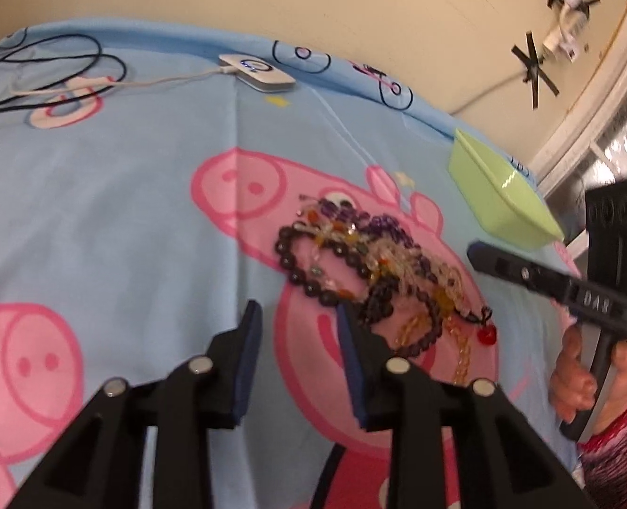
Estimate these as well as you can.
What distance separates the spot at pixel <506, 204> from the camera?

~24.9 cm

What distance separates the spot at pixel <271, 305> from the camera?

~13.6 cm

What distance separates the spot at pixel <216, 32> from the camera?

~27.0 cm

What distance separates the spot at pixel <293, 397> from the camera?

~11.3 cm

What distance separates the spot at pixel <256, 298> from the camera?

~13.4 cm

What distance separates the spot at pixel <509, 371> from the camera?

~17.6 cm

